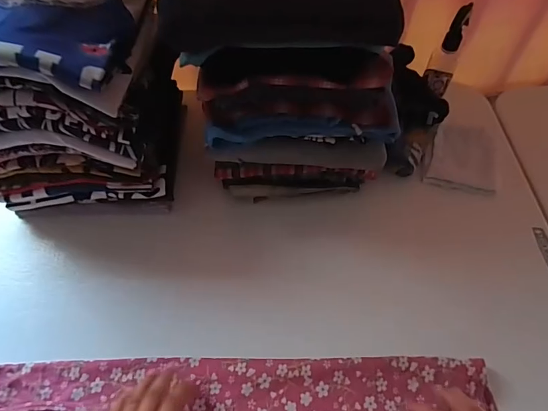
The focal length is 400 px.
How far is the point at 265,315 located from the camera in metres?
0.666

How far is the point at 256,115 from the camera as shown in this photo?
1.720ft

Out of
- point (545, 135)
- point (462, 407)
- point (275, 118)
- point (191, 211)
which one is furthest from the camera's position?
point (545, 135)

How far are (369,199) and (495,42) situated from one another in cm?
36.9

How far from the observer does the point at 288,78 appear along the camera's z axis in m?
0.485

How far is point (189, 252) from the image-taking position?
2.098 feet

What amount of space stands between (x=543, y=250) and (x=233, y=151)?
48.3cm

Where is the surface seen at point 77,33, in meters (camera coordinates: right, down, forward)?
(-0.225, -0.198, 0.469)

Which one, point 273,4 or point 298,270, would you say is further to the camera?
point 298,270

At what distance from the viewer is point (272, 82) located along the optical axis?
0.478 meters

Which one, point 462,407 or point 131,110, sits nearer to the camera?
point 462,407

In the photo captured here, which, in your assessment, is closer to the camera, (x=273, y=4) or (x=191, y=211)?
(x=273, y=4)

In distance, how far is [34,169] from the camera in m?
0.536

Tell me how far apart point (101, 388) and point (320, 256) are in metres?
0.360

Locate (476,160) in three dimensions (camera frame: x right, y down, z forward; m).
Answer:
(0.335, -0.075, 0.654)

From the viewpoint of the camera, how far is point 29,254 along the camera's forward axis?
59.0 cm

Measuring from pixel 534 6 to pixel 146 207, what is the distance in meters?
0.714

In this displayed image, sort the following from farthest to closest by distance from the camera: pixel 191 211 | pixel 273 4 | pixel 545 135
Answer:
pixel 545 135
pixel 191 211
pixel 273 4

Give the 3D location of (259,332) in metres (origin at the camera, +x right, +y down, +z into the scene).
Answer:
(-0.023, 0.210, 0.665)

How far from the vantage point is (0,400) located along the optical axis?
0.490 m

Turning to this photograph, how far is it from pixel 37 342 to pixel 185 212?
264 millimetres

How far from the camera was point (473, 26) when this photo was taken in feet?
2.207

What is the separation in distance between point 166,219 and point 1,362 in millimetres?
275
